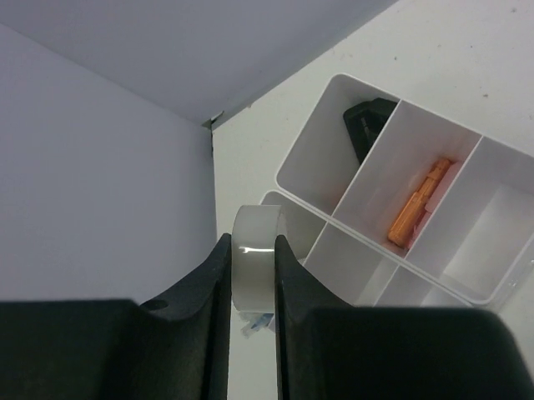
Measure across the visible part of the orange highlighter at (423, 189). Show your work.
Physical size ≈ 8.4 cm
Opposite edges: (394, 243), (440, 158)
Size in the image = √((440 - 394)² + (243 - 158)²) = 97 px
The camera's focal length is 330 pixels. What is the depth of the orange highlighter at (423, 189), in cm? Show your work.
Depth = focal length × physical size / size in the image = 330 × 8.4 / 97 = 28.6 cm
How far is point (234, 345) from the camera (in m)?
0.416
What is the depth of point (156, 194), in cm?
49.2
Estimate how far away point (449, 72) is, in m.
0.314
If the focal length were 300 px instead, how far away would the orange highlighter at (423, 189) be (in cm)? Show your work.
Depth = focal length × physical size / size in the image = 300 × 8.4 / 97 = 26.0 cm
